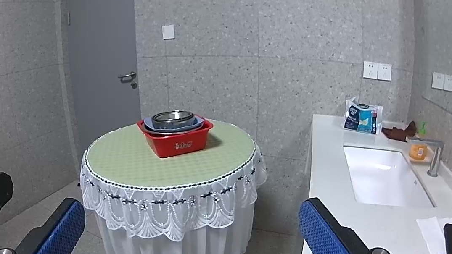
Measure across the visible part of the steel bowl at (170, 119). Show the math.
True span ≈ 13.2 cm
Edge pixels: (152, 123), (194, 116)
Span in pixels = √((194 − 152)² + (123 − 116)²) = 43 px
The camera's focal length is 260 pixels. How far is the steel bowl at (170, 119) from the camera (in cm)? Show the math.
Distance = focal length × true span ÷ span in pixels = 260 × 13.2 ÷ 43 = 79.8 cm
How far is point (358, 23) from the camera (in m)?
1.049
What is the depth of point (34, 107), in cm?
211.1
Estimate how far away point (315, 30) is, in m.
1.173
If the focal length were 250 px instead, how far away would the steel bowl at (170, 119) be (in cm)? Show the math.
Distance = focal length × true span ÷ span in pixels = 250 × 13.2 ÷ 43 = 76.7 cm
